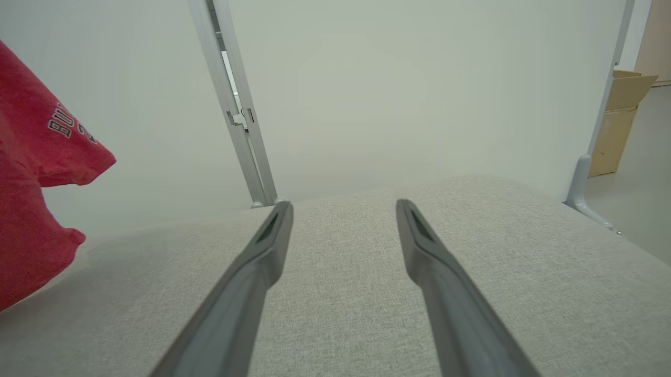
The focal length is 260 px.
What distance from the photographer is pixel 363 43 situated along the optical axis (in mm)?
606

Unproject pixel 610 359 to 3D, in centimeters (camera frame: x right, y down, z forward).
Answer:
(19.8, 12.4, 17.2)

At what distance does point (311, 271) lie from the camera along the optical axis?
286mm

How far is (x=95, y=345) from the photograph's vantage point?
231mm

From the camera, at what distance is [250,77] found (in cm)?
62.5

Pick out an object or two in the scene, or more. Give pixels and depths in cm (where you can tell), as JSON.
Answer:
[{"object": "slim metal post", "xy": [232, 109], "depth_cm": 65.4}, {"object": "brown cardboard box", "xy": [621, 120]}]

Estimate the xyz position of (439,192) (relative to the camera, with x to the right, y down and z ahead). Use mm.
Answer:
(170, 8, 422)

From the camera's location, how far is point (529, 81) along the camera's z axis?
66.3 cm

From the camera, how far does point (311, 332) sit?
0.222 m

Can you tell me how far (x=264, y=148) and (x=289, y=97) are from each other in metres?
0.151

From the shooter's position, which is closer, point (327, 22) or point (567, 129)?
point (327, 22)

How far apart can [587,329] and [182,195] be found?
84.7cm

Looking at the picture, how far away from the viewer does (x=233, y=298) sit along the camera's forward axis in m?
0.066

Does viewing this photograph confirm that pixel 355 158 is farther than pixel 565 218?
Yes

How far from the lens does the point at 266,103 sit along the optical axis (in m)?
0.652

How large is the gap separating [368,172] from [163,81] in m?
0.567

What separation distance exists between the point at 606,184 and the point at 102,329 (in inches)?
58.13
